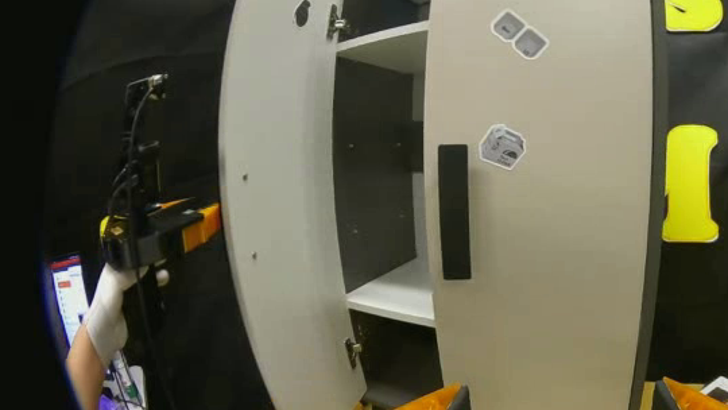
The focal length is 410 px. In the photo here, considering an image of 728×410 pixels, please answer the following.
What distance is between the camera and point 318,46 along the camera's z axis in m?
0.63

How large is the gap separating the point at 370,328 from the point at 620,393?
484 mm

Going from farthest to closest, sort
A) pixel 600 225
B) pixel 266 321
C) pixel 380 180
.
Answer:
pixel 380 180 → pixel 266 321 → pixel 600 225

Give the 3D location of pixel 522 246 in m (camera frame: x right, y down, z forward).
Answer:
(0.174, 0.051, 0.422)

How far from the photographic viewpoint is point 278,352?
1.926 ft

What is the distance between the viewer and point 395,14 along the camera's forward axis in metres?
0.78

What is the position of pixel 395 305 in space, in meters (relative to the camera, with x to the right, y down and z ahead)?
(0.048, 0.188, 0.669)

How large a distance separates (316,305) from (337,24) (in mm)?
532

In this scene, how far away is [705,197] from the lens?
0.67 meters

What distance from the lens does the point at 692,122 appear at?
2.217 feet

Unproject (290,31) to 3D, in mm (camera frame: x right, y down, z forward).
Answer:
(-154, -301, 573)

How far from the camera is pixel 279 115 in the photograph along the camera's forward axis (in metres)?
0.60

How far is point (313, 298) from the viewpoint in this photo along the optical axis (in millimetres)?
662

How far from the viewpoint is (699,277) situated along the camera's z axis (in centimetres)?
69.2

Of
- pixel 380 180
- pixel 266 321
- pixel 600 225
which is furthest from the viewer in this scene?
pixel 380 180

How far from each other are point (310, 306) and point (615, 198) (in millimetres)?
498

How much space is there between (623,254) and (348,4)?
2.144 feet

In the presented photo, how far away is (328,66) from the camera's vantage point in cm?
66.1

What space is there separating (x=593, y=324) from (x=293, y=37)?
2.075 feet

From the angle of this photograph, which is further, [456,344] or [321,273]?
[321,273]

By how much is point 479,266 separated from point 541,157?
155mm

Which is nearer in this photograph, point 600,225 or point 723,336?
point 600,225
